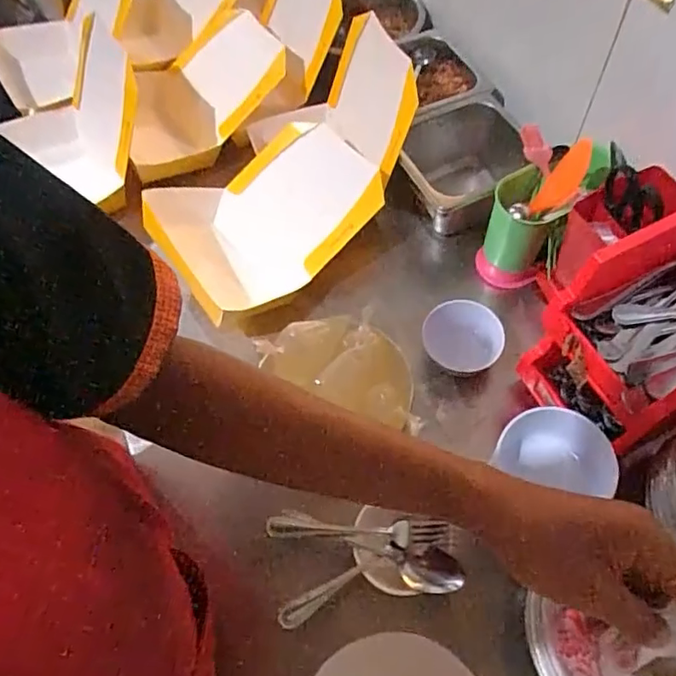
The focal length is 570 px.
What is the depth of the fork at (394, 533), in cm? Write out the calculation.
Edge pixels: (265, 526), (450, 535)
Real span ≈ 17.8 cm
Apparent span = √((450 - 265)² + (535 - 526)²) = 185 px
Depth = focal length × real span / apparent span = 570 × 17.8 / 185 = 54.8 cm
